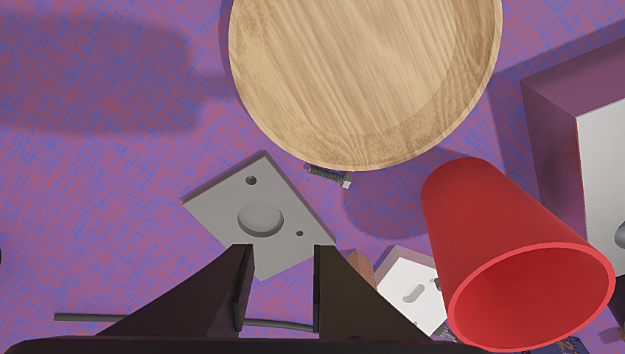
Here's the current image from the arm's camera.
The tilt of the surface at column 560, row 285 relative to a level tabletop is 83°.
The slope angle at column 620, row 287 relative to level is 82°.
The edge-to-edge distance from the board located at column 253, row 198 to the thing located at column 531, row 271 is 6.5cm.
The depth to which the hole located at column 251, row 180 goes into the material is 0.7cm.
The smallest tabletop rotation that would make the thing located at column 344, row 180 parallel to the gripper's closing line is 21°.
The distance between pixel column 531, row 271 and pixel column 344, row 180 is 12.4cm.
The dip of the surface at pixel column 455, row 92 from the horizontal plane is 35°.
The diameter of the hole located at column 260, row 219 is 3.2cm.
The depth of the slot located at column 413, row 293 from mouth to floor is 0.7cm.
